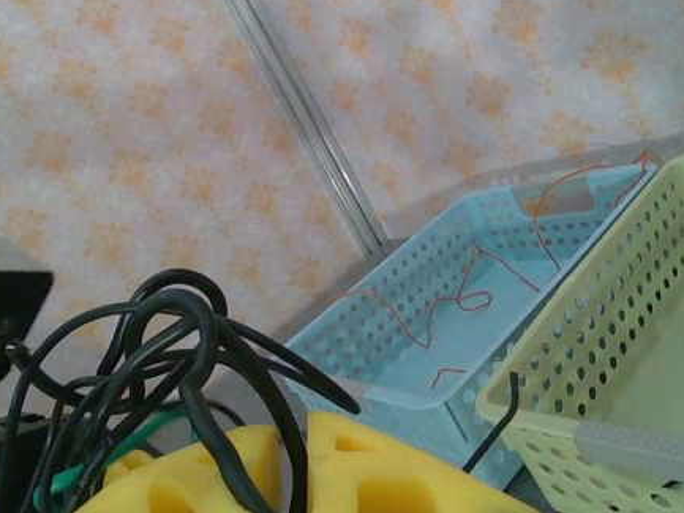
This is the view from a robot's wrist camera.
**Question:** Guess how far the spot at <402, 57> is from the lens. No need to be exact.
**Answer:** 71 cm.

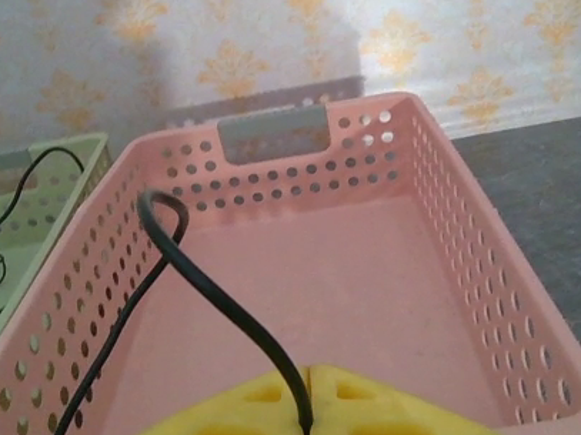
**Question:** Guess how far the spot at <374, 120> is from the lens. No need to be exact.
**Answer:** 40 cm.

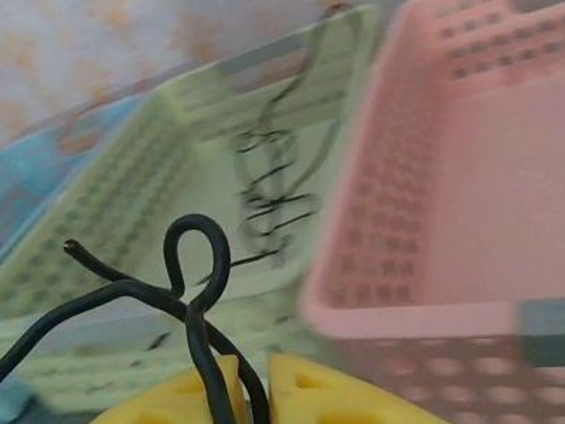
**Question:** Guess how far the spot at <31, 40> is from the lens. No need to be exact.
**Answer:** 58 cm.

